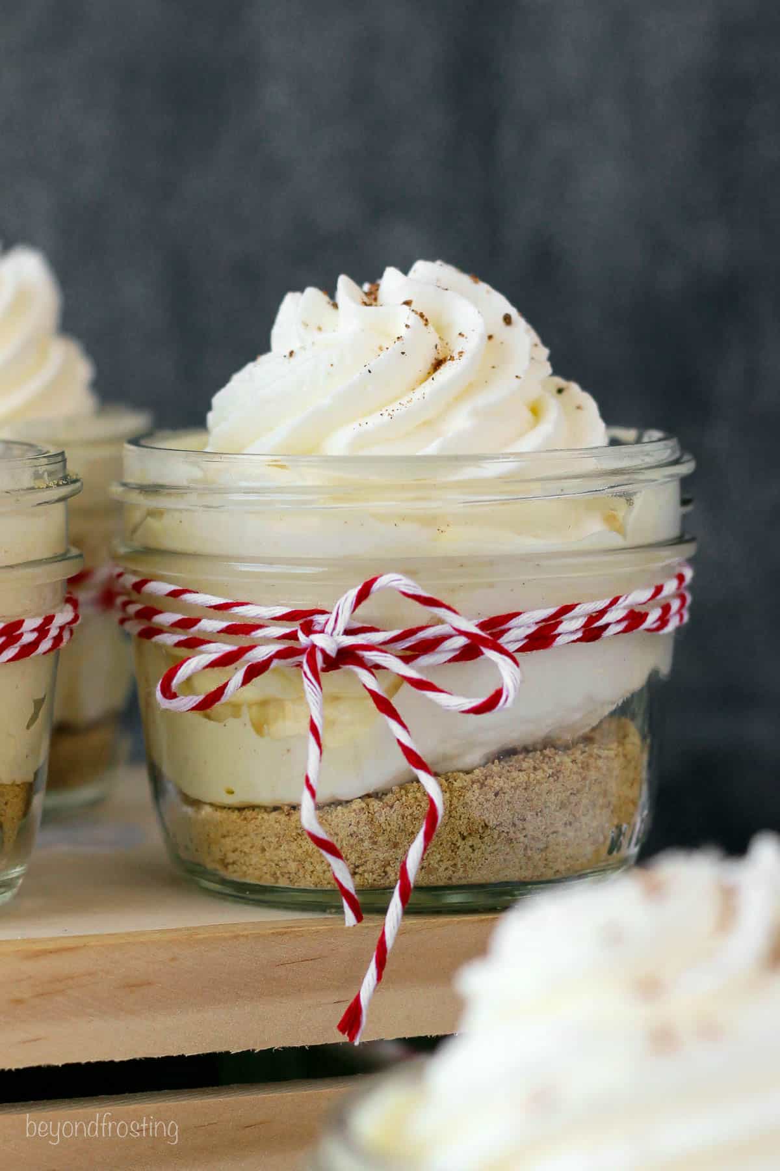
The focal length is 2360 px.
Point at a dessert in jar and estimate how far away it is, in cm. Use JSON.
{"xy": [459, 524], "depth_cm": 28.2}
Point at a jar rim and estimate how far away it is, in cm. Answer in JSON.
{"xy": [395, 470], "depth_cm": 28.1}
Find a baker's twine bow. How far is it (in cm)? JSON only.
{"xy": [367, 658], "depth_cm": 27.7}
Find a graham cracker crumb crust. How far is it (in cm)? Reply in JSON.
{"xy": [469, 836], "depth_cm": 28.7}
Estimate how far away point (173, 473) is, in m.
0.293
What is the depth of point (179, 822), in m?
0.302
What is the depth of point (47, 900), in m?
0.299
